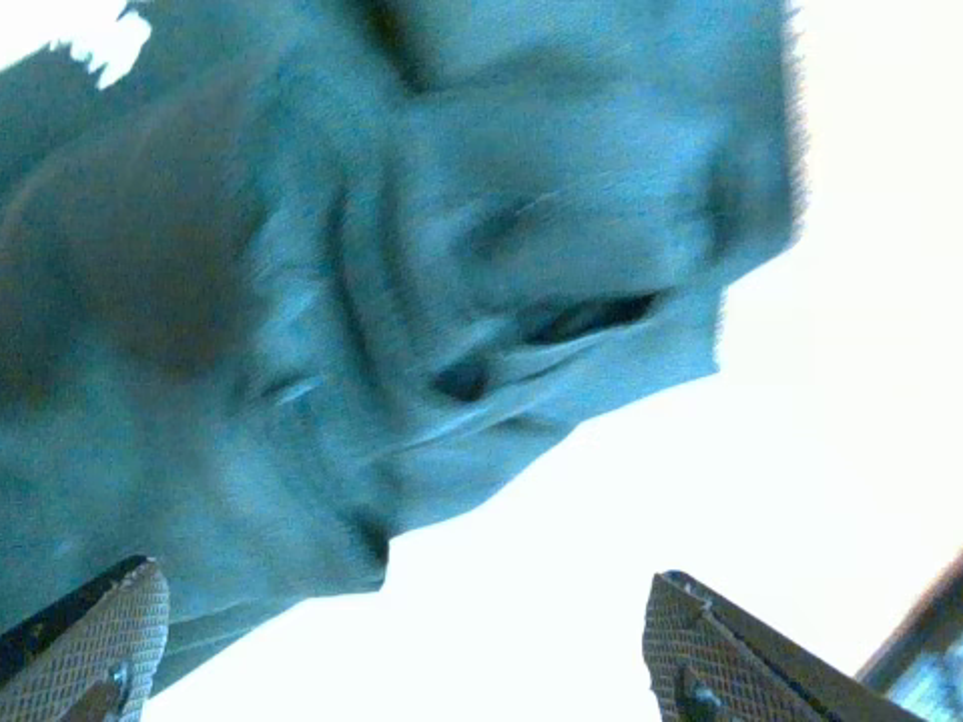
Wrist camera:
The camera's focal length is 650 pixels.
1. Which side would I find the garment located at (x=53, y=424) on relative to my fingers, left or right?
left
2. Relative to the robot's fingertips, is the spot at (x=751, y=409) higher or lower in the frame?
higher
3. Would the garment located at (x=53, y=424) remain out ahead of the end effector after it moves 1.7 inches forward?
yes
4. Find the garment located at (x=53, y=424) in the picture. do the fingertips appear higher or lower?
lower
